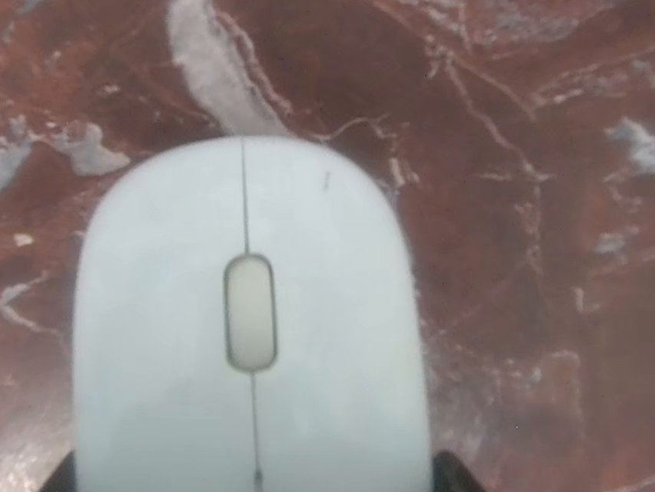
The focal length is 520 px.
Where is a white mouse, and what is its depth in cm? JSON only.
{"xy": [257, 478], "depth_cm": 7.6}
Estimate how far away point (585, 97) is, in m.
0.10
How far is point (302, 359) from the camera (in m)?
0.08
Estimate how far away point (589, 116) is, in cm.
10.0
